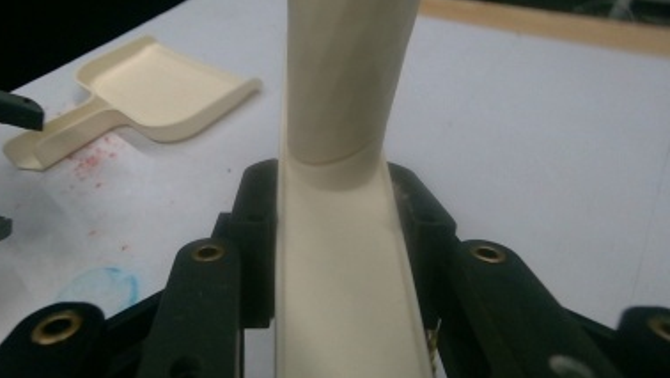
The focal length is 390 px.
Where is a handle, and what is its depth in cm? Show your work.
Position in the image: (36, 149)
Edges: (14, 162), (112, 109)
Apparent size = √((112 - 14)² + (162 - 109)²) = 111 px
Actual size ≈ 8.4 cm
Distance from the camera = focal length · actual size / apparent size = 390 · 8.4 / 111 = 29.5 cm
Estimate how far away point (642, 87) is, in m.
0.280
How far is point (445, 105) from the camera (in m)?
0.294
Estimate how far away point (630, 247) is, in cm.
19.6
